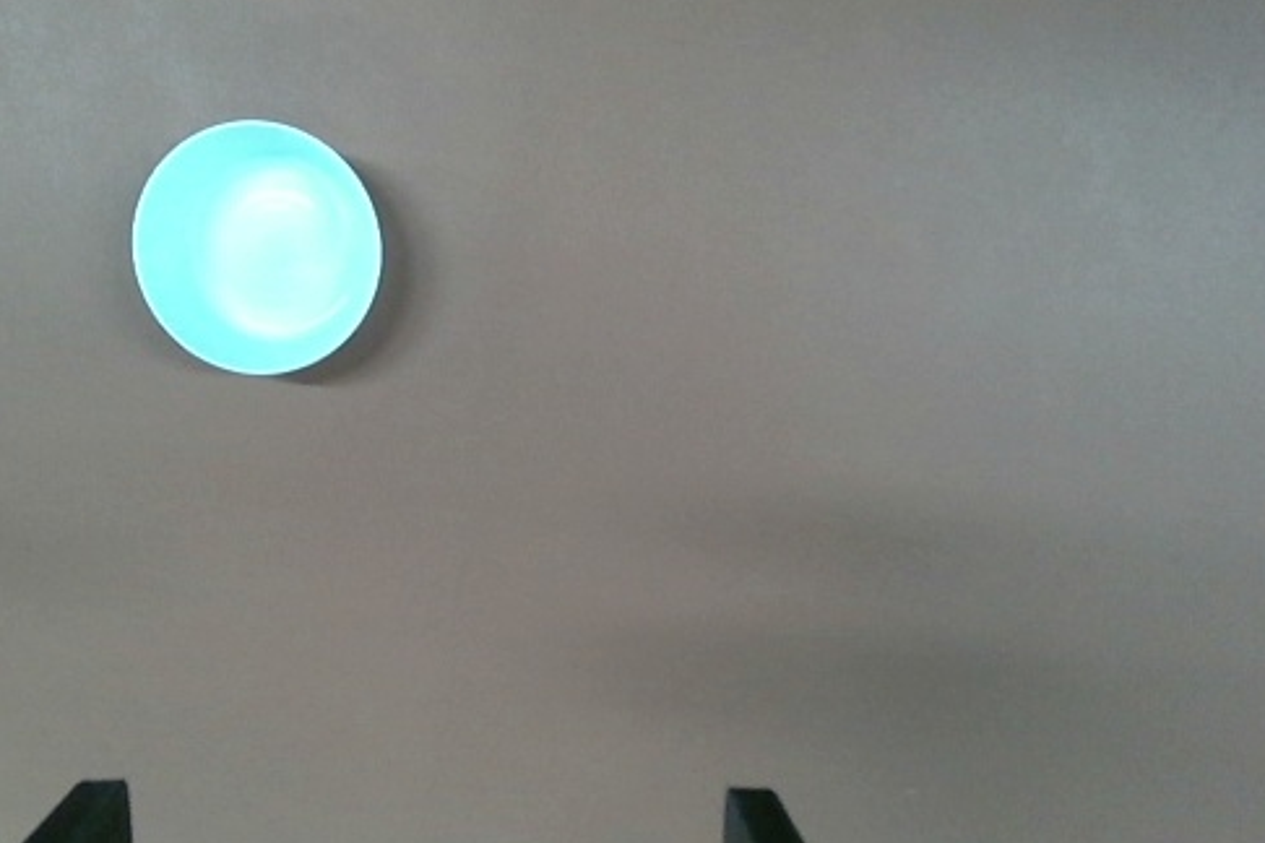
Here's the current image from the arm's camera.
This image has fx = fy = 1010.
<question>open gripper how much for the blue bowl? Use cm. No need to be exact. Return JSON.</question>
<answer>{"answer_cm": 12}</answer>
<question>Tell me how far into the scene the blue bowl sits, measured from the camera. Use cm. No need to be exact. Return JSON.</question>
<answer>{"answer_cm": 51}</answer>
